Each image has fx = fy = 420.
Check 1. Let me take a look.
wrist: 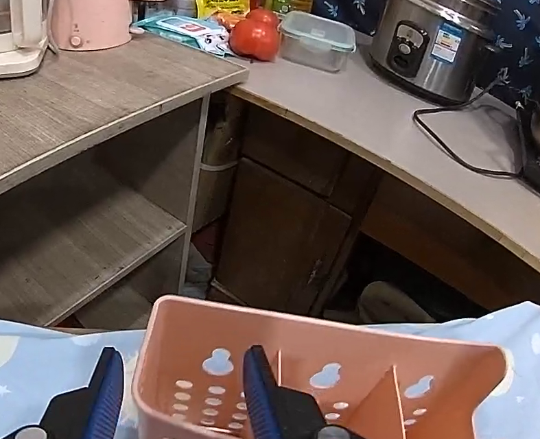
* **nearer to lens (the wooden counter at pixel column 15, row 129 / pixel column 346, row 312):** the wooden counter at pixel column 15, row 129
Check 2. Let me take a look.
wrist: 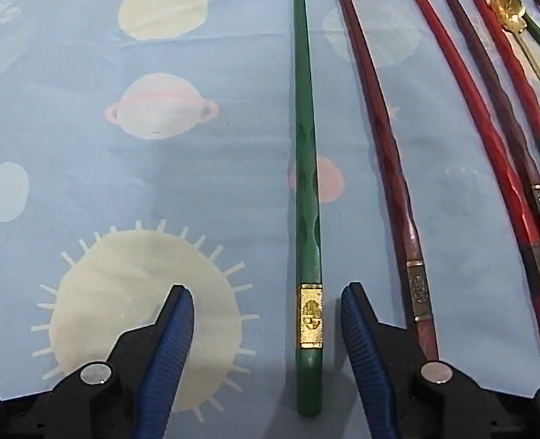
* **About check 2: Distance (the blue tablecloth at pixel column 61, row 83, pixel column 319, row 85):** 11.4 centimeters
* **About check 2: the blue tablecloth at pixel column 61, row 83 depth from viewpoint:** 16.2 centimeters
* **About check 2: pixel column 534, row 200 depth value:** 14.3 centimeters
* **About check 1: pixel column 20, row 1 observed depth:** 43.5 centimeters
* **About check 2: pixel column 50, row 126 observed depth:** 15.3 centimeters
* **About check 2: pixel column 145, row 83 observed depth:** 16.3 centimeters
